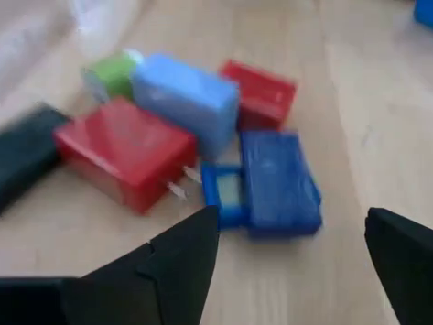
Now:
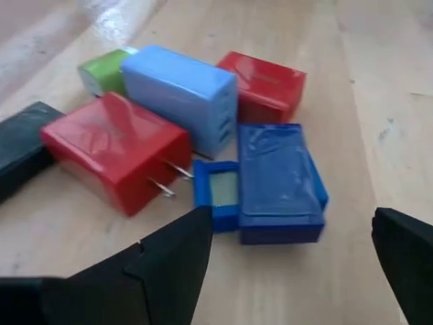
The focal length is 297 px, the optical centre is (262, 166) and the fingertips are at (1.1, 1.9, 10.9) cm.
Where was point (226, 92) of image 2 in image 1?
[231, 103]
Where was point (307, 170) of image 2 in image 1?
[306, 175]
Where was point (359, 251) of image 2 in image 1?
[348, 245]
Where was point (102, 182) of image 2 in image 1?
[119, 185]
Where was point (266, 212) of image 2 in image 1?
[274, 214]
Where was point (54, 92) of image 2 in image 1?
[52, 90]
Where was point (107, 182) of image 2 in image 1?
[125, 185]
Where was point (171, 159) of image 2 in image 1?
[182, 163]
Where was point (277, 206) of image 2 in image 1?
[282, 208]
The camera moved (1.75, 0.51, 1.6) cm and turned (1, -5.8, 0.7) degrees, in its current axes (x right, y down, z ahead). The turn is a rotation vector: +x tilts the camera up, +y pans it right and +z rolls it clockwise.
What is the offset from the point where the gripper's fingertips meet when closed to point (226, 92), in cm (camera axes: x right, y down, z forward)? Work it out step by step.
Same point in image 1: (231, 103)
Lens distortion: small
Without the rotation = (231, 103) rotated by (-1, 5.8, -0.7) degrees = (261, 109)
Parallax in x = 261 − 226 = 35 px
Pixels from centre = 261 − 262 = -1 px
Depth = (focal length × move right − pixels from centre × move ahead) / parallax = (297 × 1.75 − (-1) × 1.6) / 35 = (519.75 − (-1.6)) / 35 = 521.35 / 35 = 14.9 cm
Right of the camera = (x − centre x) × depth / focal length = (226 − 262) × 14.9 / 297 = -1.8 cm
Down from the camera = (y − centre y) × depth / focal length = (92 − 166) × 14.9 / 297 = -3.7 cm
From the fingertips = (right, down, depth) − fingertips = (-1.8, -3.7, 14.9) − (1.1, 1.9, 10.9) = (-2.9, -5.6, 4.0) cm
Between the fingers? no
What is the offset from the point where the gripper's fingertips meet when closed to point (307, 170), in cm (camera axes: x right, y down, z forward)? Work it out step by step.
Same point in image 1: (306, 175)
Lens distortion: small
Without the rotation = (306, 175) rotated by (-1, 5.8, -0.7) degrees = (337, 180)
Parallax in x = 337 − 307 = 30 px
Pixels from centre = 337 − 262 = 75 px
Depth = (focal length × move right − pixels from centre × move ahead) / parallax = (297 × 1.75 − 75 × 1.6) / 30 = (519.75 − 120) / 30 = 399.75 / 30 = 13.3 cm
Right of the camera = (x − centre x) × depth / focal length = (307 − 262) × 13.3 / 297 = 2.0 cm
Down from the camera = (y − centre y) × depth / focal length = (170 − 166) × 13.3 / 297 = 0.2 cm
From the fingertips = (right, down, depth) − fingertips = (2.0, 0.2, 13.3) − (1.1, 1.9, 10.9) = (0.9, -1.7, 2.4) cm
Between the fingers? no
